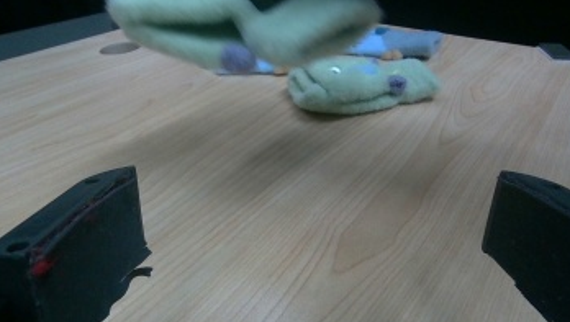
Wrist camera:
Who's closer to the camera, the point at [395, 116] or the point at [339, 175]?
the point at [339, 175]
how much deeper in the frame is the point at [231, 229] than the point at [433, 268]
Round it.
2 cm
Tell me the distance from the camera to the point at [100, 149]. Round it.
25 cm
What's the z-distance of the point at [179, 120] from the camera? Round it.
28 cm
Estimate how far from the lens the point at [40, 136] is. Round it.
26 cm
